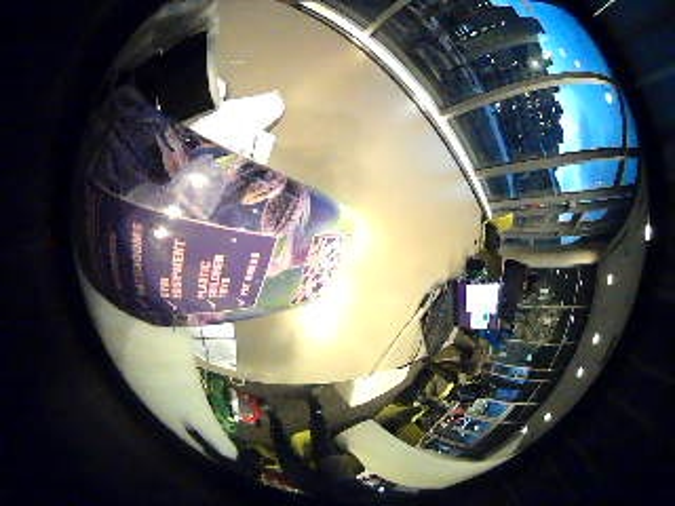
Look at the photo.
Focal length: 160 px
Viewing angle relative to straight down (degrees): 30°
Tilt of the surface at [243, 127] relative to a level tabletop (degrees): 16°
